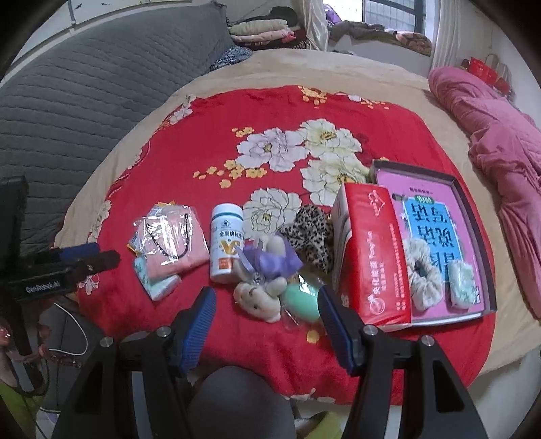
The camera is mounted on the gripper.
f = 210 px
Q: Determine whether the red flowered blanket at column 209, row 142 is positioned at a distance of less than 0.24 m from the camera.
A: no
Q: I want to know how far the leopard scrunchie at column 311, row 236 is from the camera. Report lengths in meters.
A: 0.247
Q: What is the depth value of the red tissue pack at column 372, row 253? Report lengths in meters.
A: 0.196
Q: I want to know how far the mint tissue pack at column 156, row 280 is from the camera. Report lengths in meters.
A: 0.258
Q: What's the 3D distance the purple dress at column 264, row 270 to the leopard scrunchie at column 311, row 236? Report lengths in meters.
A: 0.074
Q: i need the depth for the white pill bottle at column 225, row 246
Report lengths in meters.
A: 0.266
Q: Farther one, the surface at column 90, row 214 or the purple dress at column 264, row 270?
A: surface at column 90, row 214
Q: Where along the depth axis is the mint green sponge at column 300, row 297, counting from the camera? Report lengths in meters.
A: 0.225
